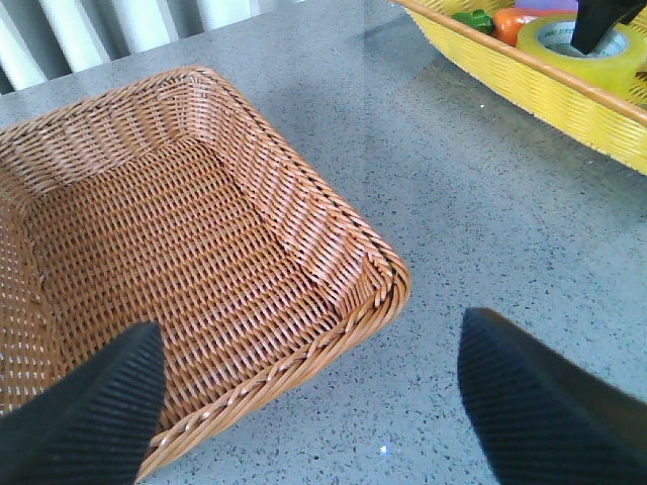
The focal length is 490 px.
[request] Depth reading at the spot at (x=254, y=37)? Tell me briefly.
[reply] 64.8 cm, roughly.
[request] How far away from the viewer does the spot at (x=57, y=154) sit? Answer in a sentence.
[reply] It's roughly 44.1 cm from the lens.
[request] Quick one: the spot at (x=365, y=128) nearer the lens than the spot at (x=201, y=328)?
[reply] no
